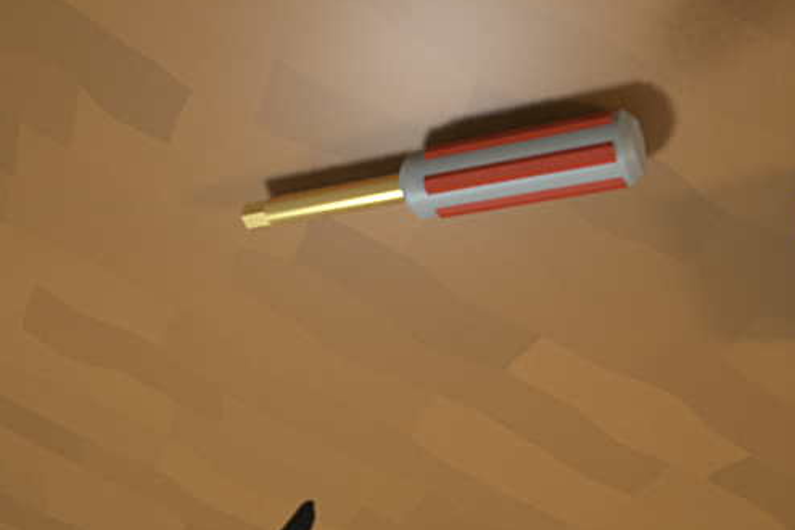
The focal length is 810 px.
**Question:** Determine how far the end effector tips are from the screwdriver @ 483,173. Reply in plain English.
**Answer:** The distance from the fingertips to the screwdriver @ 483,173 is 10.4 centimetres.

